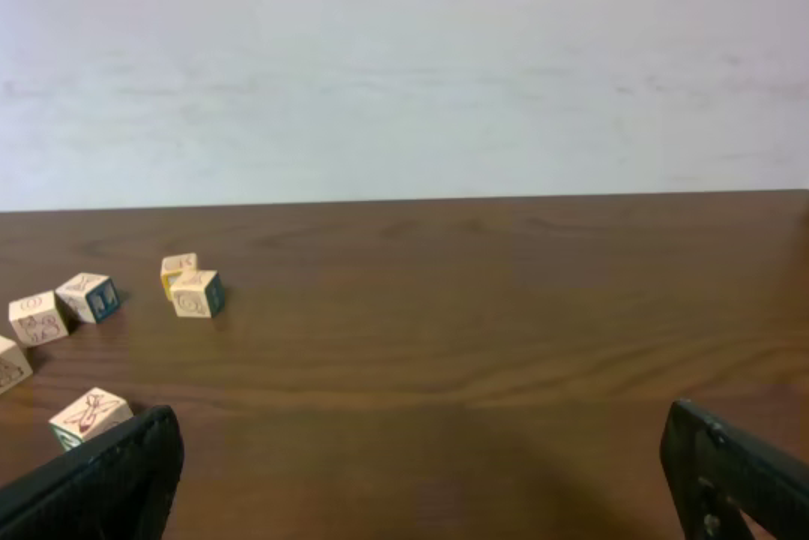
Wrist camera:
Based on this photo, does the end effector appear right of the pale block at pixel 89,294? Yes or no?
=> yes
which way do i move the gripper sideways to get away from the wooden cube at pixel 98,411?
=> right
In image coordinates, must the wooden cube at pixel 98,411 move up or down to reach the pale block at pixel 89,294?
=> up
